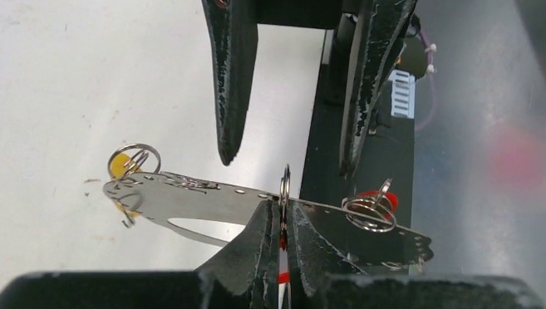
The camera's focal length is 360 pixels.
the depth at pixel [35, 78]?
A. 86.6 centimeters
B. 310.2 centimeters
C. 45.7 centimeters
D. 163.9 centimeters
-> C
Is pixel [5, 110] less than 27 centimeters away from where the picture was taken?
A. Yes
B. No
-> B
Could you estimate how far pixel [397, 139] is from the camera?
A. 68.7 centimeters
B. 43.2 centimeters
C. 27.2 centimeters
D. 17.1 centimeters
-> B
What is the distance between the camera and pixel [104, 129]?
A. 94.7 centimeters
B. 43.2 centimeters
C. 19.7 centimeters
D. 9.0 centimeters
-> B
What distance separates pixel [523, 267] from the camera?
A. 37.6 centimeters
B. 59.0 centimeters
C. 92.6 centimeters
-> A
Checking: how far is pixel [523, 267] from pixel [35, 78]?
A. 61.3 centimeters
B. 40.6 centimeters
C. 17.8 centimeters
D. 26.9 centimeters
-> A
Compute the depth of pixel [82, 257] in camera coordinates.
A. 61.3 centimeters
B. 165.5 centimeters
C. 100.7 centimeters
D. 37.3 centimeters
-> D
